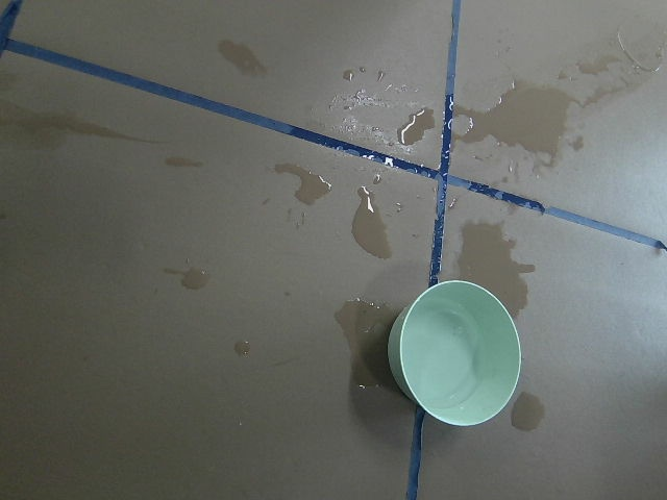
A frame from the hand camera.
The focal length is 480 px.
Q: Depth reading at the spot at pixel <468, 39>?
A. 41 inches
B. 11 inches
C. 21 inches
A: C
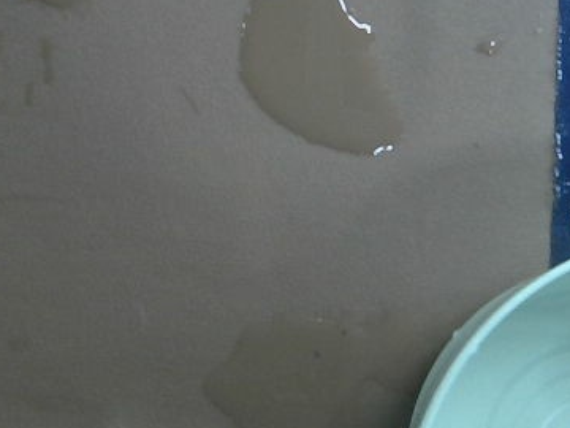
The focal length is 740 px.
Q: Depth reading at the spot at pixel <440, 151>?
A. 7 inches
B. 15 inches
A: A
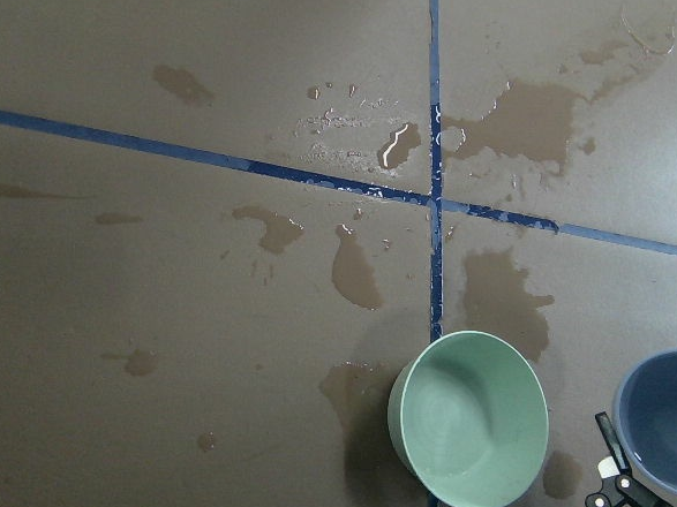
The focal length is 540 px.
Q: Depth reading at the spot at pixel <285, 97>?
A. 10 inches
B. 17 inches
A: B
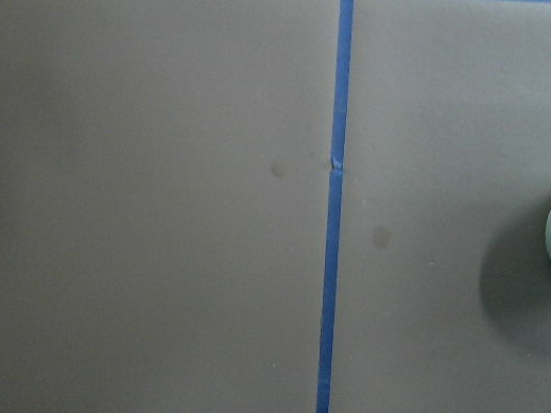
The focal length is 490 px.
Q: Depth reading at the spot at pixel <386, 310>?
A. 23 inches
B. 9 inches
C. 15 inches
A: C
